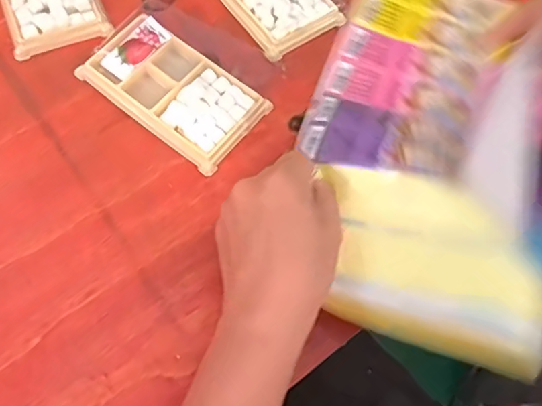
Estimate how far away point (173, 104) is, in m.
0.39
